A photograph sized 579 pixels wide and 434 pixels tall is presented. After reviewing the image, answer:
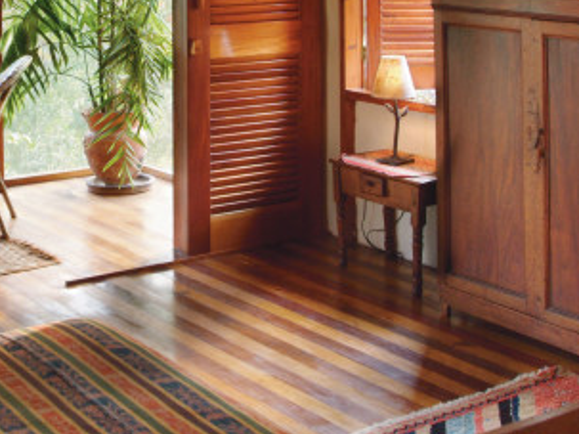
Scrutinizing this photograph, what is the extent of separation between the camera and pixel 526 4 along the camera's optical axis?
488 centimetres

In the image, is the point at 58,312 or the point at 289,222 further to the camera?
the point at 289,222

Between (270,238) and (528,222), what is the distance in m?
1.98

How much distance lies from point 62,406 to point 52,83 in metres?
5.09

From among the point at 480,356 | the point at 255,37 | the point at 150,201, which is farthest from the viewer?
the point at 150,201

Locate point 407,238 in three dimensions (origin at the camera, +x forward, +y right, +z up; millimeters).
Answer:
(6410, 571, -102)

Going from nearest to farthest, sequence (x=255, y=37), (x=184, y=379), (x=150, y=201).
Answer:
(x=184, y=379) → (x=255, y=37) → (x=150, y=201)

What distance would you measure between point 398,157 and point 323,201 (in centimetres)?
92

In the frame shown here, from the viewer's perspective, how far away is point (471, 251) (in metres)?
5.36

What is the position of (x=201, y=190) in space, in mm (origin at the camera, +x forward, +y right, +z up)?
(6411, -433, 131)

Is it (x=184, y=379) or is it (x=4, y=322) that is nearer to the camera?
(x=184, y=379)

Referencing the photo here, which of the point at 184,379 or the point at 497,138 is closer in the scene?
the point at 184,379

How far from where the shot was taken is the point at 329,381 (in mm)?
4830

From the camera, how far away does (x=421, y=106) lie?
19.9 feet

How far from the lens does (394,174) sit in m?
5.81

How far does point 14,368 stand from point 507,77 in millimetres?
2404

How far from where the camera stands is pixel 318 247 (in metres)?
6.72

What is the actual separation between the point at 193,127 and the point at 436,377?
2043 mm

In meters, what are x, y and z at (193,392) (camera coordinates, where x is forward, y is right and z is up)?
(3.34, -0.25, -0.45)

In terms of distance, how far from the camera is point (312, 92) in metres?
6.70

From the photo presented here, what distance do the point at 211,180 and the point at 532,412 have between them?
8.00ft

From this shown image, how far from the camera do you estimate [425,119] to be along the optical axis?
6177mm

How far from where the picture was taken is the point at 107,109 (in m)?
7.78
